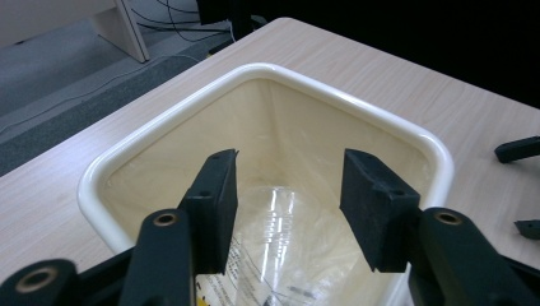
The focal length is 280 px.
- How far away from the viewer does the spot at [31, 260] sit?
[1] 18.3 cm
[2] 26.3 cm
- 2
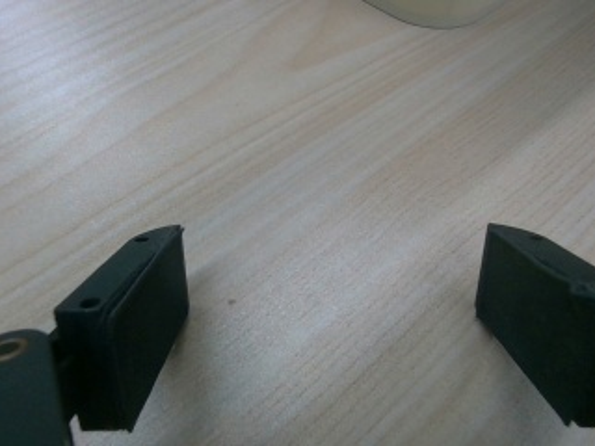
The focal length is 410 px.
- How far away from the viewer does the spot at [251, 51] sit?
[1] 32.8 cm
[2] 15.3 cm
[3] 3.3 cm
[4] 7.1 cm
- 2
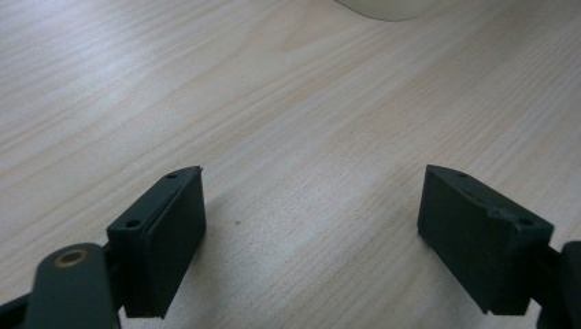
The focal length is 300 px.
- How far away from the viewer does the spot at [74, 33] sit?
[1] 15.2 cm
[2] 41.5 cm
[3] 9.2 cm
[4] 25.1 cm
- 1
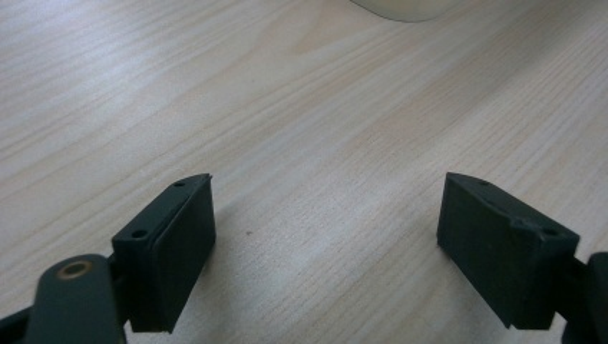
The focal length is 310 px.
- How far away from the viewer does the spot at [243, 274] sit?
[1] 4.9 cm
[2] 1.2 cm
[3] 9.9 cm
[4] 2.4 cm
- 3
